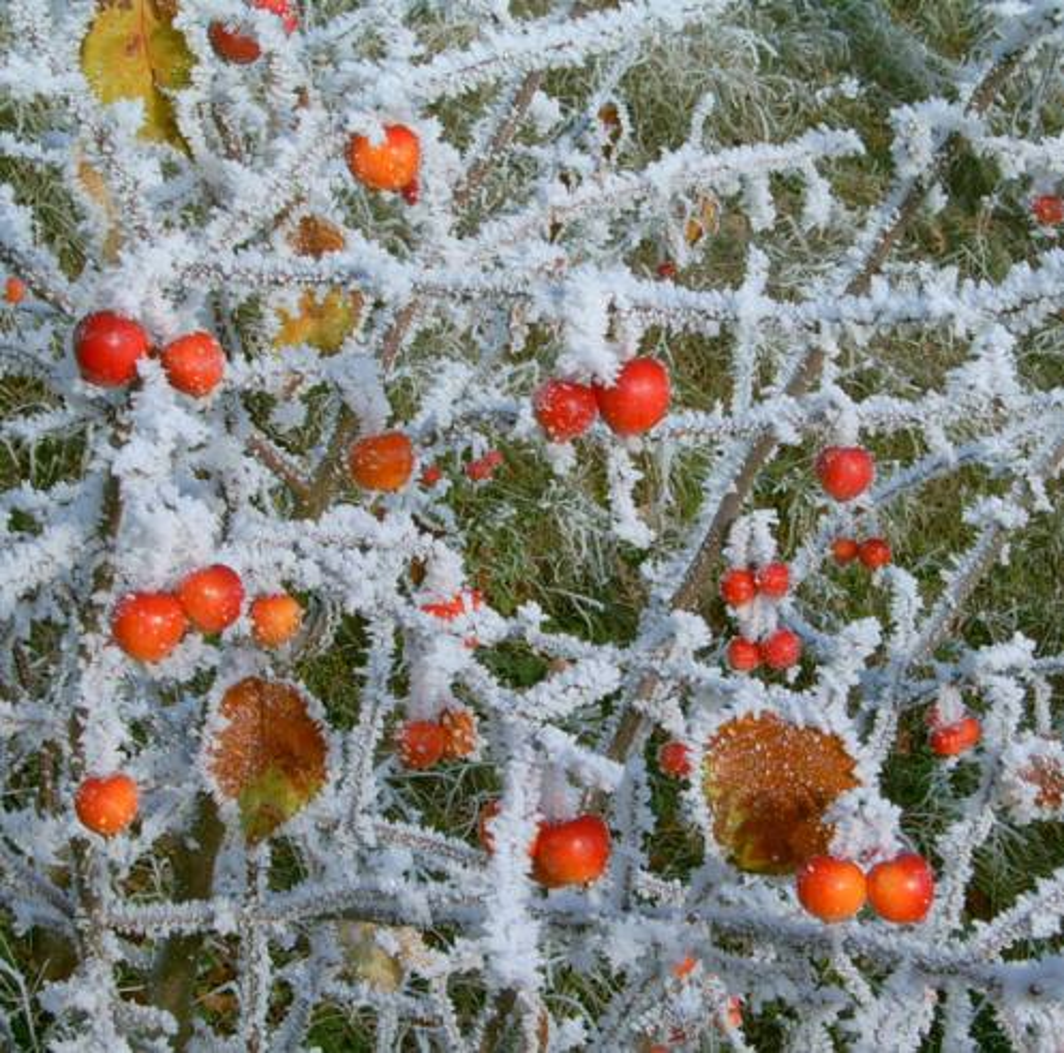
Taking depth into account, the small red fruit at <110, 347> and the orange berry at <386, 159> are 4 inches apart.
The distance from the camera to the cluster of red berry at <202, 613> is 21 inches.
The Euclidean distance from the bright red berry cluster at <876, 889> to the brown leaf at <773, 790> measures 2 inches.
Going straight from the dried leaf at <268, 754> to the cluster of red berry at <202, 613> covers 4 inches.
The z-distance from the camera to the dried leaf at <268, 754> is 24 inches.
